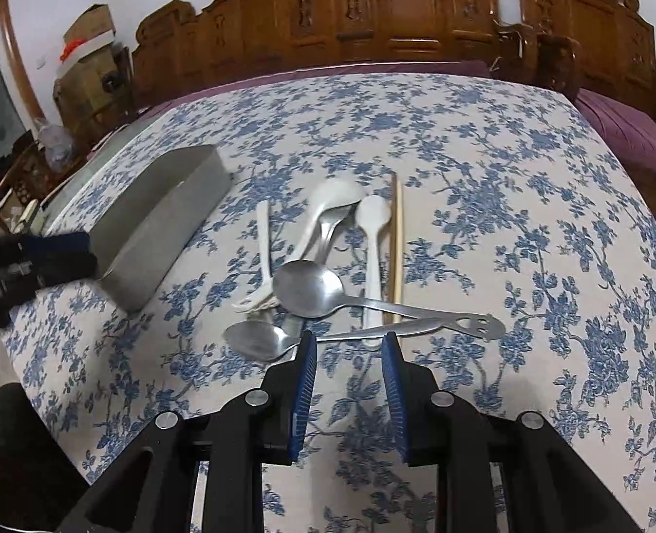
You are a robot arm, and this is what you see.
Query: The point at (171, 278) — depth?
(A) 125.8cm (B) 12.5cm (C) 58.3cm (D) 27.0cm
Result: D
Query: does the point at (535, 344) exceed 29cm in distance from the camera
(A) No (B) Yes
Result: A
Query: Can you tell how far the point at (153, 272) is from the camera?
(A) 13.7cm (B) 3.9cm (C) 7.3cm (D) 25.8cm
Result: D
